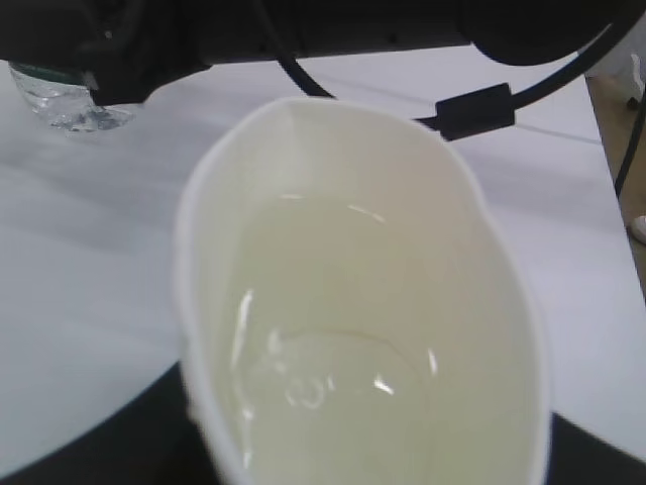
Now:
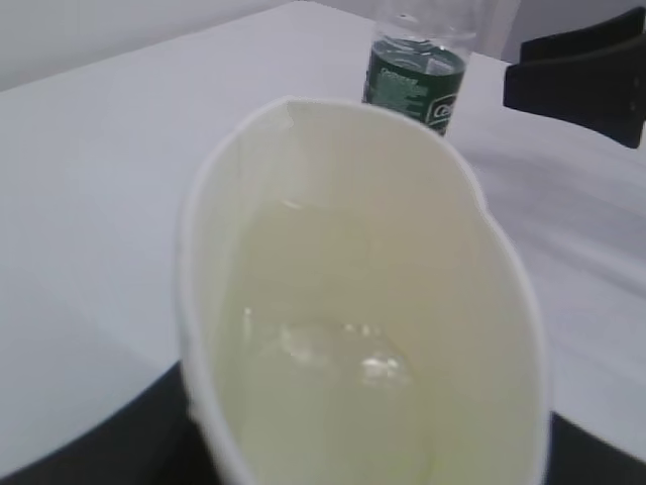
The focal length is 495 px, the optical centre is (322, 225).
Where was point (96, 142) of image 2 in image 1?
out of view
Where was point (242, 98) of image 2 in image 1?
out of view
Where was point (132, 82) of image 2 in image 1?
out of view
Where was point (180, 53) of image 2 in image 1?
out of view
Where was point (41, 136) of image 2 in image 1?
out of view
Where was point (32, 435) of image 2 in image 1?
out of view
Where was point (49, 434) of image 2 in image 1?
out of view
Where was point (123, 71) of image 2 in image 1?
out of view
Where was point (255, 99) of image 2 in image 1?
out of view
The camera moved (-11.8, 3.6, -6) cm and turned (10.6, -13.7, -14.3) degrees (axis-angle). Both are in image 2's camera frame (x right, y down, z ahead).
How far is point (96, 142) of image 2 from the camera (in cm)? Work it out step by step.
Same point in image 1: out of view, so can't triangulate
Depth ≈ 32.7 cm
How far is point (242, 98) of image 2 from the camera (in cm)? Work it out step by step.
Same point in image 1: out of view, so can't triangulate
Depth ≈ 40.6 cm
